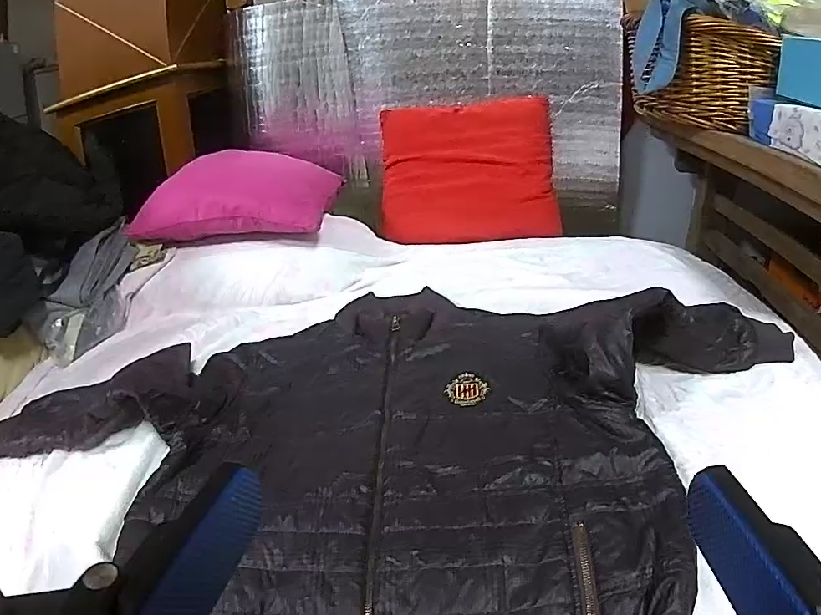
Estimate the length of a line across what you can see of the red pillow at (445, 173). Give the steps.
Real size ≈ 39.3 cm
Edges: (382, 178), (552, 165)
Apparent size = √((552 − 382)² + (178 − 165)²) = 170 px
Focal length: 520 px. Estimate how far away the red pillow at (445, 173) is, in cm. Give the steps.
Depth = focal length × real size ÷ apparent size = 520 × 39.3 ÷ 170 = 120.2 cm
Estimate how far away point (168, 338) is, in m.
0.752
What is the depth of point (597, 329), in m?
0.499
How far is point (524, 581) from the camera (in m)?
0.356
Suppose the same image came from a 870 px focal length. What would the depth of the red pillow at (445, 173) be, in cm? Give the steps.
Depth = focal length × real size ÷ apparent size = 870 × 39.3 ÷ 170 = 201.1 cm
